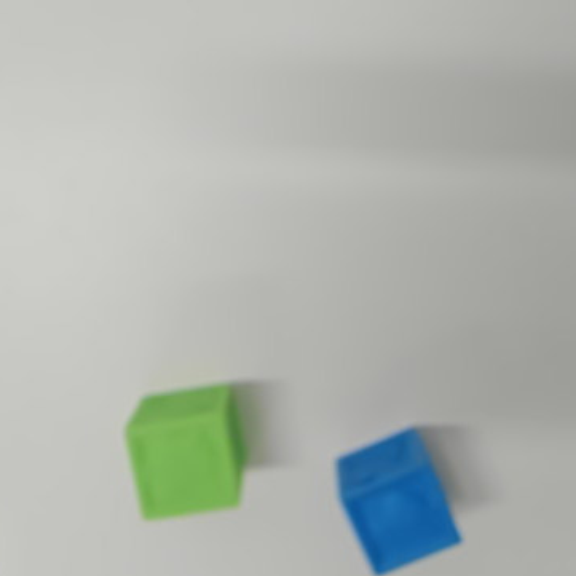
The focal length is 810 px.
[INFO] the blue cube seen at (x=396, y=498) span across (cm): 5.6
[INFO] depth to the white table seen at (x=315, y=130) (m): 0.450
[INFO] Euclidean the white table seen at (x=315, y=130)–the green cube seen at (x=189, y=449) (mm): 188
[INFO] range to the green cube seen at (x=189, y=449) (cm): 43.3
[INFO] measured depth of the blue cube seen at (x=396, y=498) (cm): 44.9
